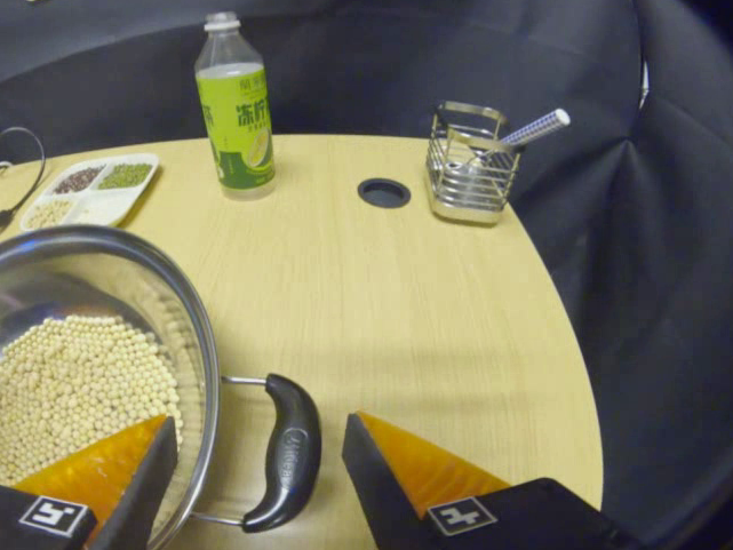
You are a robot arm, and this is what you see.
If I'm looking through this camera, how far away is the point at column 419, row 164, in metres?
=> About 0.447 metres.
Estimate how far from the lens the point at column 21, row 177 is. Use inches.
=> About 14.5 inches.
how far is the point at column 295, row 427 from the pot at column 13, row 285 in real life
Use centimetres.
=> About 24.8 centimetres.
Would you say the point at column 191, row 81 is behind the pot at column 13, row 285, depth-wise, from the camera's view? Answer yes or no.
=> Yes.
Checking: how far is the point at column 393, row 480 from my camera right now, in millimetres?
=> About 95 millimetres.
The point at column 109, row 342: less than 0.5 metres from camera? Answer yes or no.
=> Yes.
